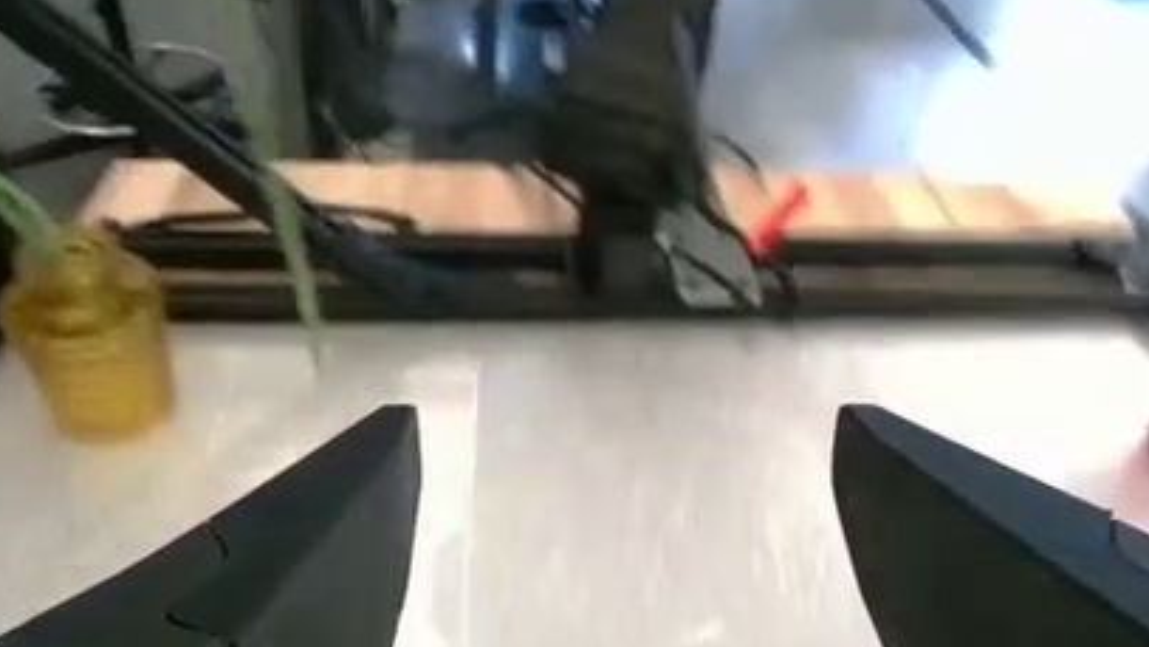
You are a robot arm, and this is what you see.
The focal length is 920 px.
width across the yellow vase = 7 cm
the yellow vase depth (from camera) = 43 cm
